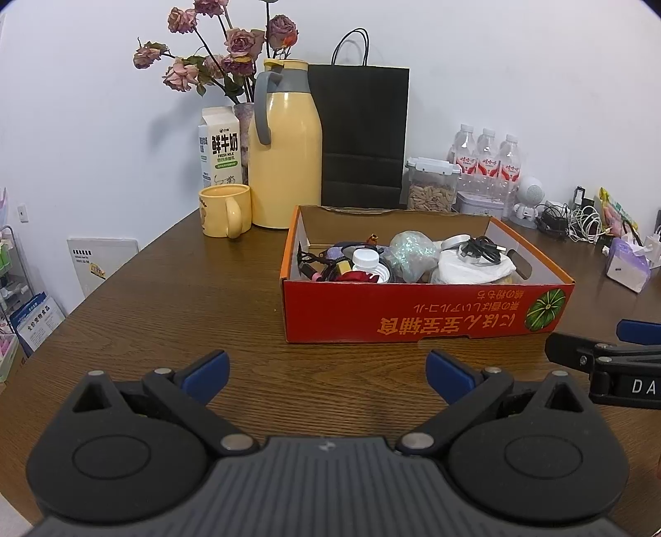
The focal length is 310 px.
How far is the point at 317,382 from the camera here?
0.821 ft

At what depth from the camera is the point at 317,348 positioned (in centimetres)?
28.7

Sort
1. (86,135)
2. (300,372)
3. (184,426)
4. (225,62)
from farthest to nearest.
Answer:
(86,135) > (225,62) > (300,372) > (184,426)

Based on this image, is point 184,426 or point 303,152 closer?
point 184,426

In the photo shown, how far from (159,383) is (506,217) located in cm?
84.7

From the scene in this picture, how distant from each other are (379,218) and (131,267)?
40.0 centimetres

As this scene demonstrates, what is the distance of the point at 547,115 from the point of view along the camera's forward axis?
58.5 cm

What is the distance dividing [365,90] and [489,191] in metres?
0.38

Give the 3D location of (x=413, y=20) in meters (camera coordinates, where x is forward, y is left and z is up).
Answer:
(0.526, -0.202, 0.609)

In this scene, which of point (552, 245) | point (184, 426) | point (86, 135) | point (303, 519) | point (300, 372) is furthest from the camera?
point (86, 135)

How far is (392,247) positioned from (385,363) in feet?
0.46

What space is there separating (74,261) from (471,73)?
1.51m

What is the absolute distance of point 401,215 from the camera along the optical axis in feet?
1.52

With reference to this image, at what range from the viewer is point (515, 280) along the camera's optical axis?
38.4cm

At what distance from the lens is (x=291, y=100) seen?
0.46 m

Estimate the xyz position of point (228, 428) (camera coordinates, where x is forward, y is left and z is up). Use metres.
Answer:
(0.063, 0.023, -0.035)

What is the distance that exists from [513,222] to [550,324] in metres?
0.50

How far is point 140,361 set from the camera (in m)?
0.25

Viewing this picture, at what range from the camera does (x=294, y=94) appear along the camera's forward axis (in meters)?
0.46

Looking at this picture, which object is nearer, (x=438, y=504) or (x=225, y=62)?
(x=438, y=504)

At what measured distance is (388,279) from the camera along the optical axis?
326 mm

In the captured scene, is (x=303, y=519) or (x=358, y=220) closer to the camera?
(x=303, y=519)

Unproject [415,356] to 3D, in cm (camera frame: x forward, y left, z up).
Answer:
(27.9, -8.2, -7.7)
